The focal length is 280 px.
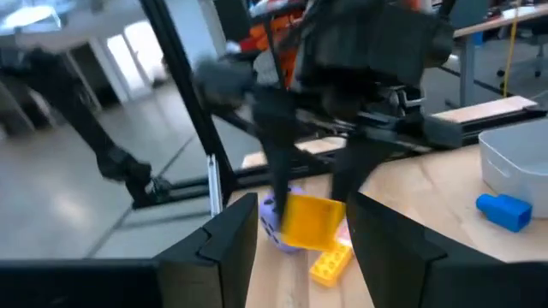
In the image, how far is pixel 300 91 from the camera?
0.591 feet

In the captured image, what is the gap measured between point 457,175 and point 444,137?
1.306 ft

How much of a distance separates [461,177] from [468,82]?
7.391 feet

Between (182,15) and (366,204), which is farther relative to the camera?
(182,15)

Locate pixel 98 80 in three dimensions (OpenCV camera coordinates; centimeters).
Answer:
(-320.3, -137.1, 501.9)

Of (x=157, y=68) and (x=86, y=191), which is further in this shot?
(x=157, y=68)

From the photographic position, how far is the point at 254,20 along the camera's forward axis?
2.335m

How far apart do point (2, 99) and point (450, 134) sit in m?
6.613

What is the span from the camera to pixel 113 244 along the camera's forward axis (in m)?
2.161

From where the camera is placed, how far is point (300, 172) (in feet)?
2.116

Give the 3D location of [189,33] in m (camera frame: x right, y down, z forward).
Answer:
(-1.517, -2.187, 4.940)

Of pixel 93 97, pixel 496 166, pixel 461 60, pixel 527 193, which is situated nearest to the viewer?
pixel 527 193

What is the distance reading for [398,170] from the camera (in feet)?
1.880

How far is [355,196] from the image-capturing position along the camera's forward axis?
3.96 inches

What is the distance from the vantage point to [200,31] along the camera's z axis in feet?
16.054

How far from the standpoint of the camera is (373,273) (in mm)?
83

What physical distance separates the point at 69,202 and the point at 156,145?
1.195m
